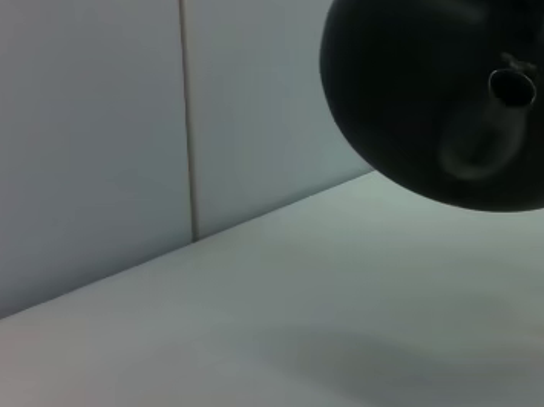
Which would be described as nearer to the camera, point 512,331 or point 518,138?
point 518,138

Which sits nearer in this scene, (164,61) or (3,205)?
(3,205)

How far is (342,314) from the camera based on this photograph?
1.519 ft

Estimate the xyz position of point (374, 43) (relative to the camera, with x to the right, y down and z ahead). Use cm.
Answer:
(3.4, -5.3, 30.7)

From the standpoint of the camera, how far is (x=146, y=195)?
0.54 m

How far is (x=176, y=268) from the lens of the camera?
52.9cm

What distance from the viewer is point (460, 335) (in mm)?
435

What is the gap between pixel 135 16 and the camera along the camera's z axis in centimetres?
50.2

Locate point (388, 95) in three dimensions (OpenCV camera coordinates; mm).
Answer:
(38, -36, 306)

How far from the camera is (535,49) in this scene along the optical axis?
0.943ft

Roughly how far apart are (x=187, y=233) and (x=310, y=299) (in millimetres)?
116

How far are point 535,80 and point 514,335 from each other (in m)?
0.18

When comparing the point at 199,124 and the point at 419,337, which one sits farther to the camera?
the point at 199,124

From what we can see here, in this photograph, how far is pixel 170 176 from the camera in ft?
1.80

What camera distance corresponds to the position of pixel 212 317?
0.47m

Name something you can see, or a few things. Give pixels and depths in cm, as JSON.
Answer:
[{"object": "spout", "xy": [504, 103], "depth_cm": 29.1}, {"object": "teapot", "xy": [486, 75], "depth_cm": 29.0}, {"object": "pale wall", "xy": [28, 58], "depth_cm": 46.3}]

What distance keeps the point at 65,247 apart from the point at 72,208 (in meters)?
0.02

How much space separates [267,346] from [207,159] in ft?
0.55
